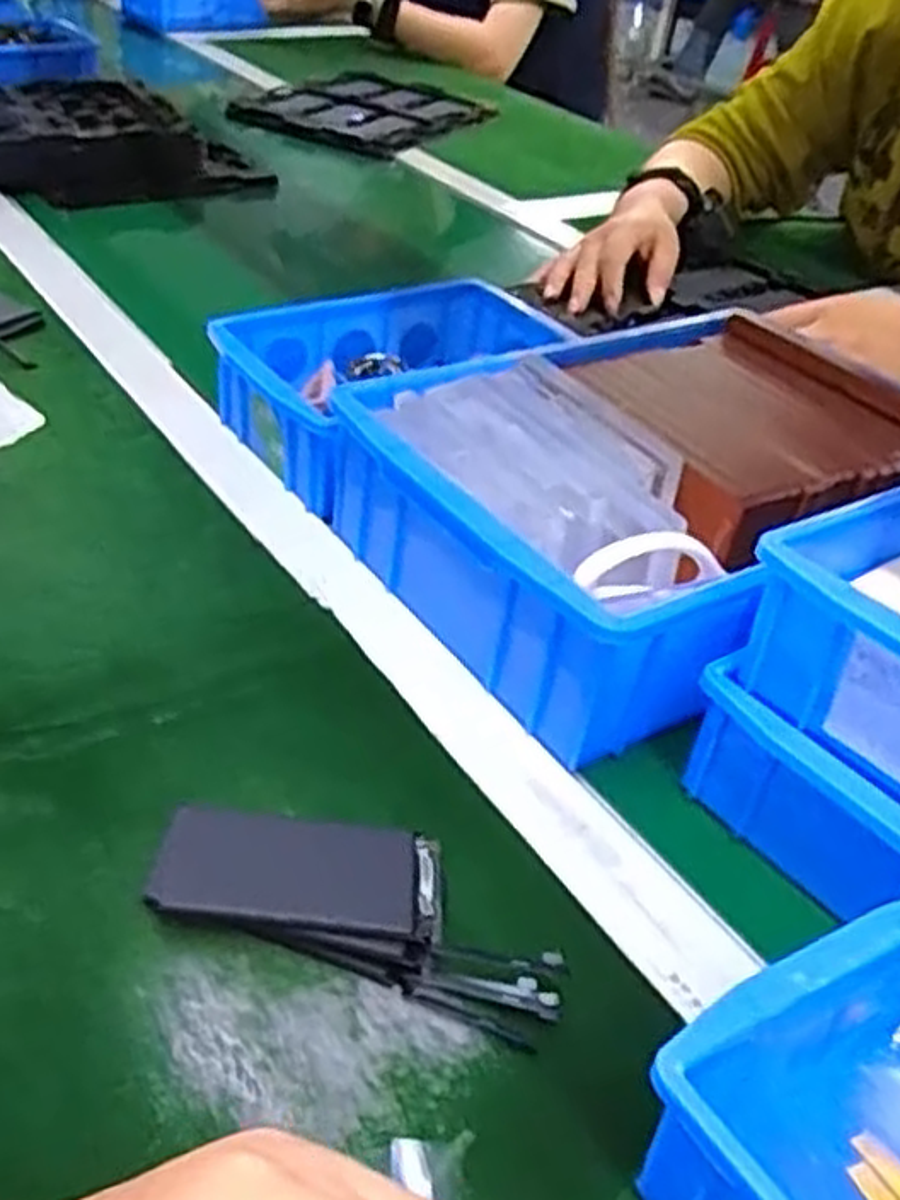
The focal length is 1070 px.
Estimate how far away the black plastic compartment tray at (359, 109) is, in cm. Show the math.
Edge pixels: (226, 106), (494, 114)
Actual size ~ 31.5 cm
Size in the image = sqrt((494 - 226)**2 + (114 - 106)**2) = 268 px
Distance = focal length * actual size / size in the image = 1070 * 31.5 / 268 = 125.8 cm
